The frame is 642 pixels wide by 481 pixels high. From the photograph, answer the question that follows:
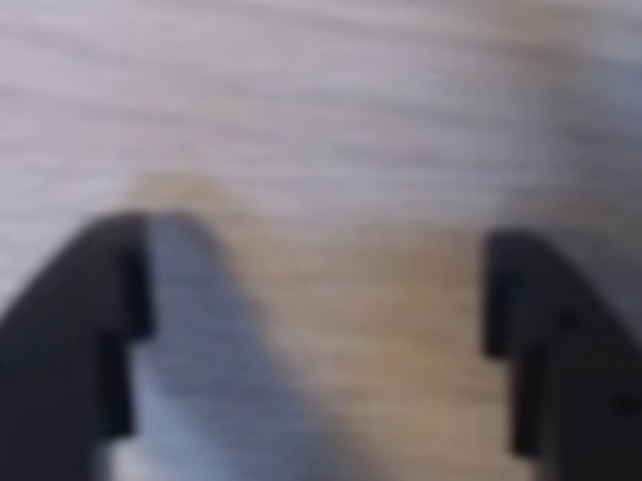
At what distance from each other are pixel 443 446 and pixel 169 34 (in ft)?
0.226

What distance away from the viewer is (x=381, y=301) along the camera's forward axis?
0.378 feet

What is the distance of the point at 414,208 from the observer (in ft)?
0.363

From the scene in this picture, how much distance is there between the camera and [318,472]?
124 millimetres

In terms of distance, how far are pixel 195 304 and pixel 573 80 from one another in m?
0.058

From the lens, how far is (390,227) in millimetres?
112

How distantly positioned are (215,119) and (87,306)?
0.093 feet

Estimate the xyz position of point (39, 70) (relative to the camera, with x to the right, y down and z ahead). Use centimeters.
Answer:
(-3.5, -2.1, 10.6)

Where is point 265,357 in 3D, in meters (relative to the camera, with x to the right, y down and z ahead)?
(-0.008, 0.016, 0.118)

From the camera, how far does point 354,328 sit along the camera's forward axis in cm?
11.7

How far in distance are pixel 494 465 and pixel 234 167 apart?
0.058 metres

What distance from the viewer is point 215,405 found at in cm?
12.1

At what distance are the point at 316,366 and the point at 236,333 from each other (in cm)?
1.2

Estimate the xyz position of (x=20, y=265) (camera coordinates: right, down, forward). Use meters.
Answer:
(-0.040, 0.003, 0.114)

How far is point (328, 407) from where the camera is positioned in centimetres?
12.1

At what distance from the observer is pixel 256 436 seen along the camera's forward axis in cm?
12.2

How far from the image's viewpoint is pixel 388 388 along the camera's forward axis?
0.119 m
